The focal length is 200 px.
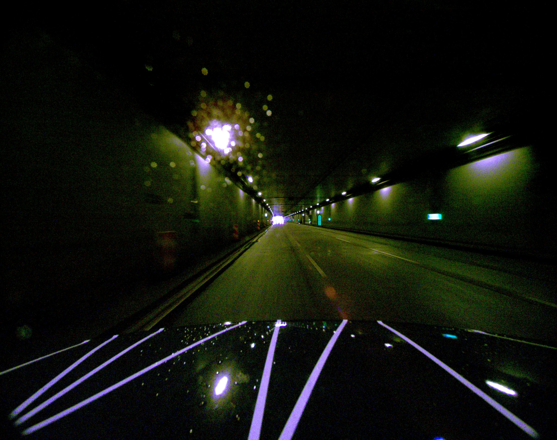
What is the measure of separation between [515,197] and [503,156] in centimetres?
176

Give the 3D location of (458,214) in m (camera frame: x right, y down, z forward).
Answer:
(9.29, -0.37, 10.17)

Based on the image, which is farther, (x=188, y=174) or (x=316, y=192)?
(x=316, y=192)

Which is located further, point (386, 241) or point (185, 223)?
point (386, 241)

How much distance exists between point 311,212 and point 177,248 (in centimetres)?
5355

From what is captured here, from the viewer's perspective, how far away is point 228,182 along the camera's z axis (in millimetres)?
12375

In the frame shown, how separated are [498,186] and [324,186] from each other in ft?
48.8

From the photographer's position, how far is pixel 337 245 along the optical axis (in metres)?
11.0

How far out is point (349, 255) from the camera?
325 inches

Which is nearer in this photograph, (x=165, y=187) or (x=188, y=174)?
(x=165, y=187)

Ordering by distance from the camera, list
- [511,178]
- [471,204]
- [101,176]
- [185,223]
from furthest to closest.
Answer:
[471,204] → [511,178] → [185,223] → [101,176]

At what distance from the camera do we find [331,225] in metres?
30.6

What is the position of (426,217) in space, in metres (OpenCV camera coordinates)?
(9.32, -0.29, 12.40)

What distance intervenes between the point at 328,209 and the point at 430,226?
85.3ft

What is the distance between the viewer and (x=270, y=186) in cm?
2056

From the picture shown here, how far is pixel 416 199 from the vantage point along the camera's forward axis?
13217 mm

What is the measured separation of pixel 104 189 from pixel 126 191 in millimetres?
500

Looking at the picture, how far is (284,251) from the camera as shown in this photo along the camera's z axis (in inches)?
394

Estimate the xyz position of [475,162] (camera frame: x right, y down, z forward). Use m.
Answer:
(9.20, -2.79, 9.20)

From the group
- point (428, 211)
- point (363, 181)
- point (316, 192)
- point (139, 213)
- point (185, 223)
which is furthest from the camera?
point (316, 192)

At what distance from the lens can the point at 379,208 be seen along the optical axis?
18.2m

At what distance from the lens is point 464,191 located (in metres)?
9.78

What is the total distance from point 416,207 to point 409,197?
1073mm
